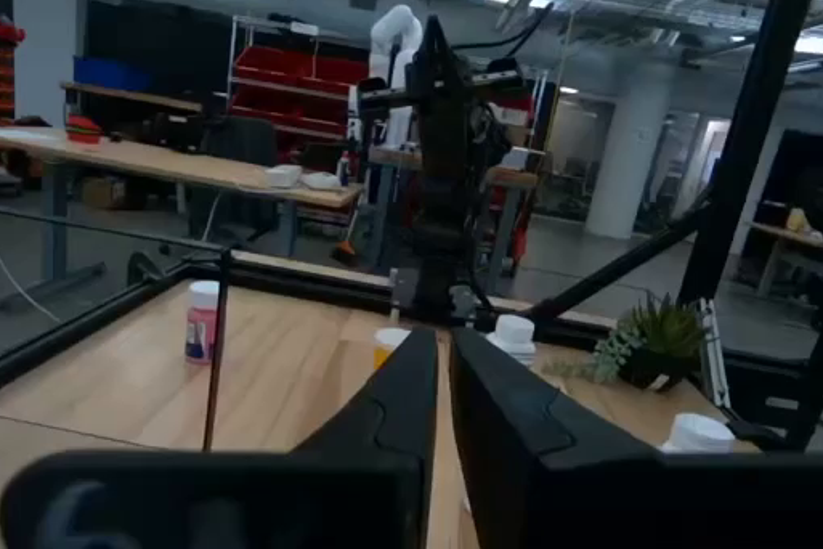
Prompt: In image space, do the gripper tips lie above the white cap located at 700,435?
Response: Yes.

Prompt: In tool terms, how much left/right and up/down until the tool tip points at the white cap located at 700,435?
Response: You'd go 21.1 centimeters right and 19.6 centimeters down.

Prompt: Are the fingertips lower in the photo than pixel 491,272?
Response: Yes.

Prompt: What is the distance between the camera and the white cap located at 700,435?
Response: 38.5 centimeters.

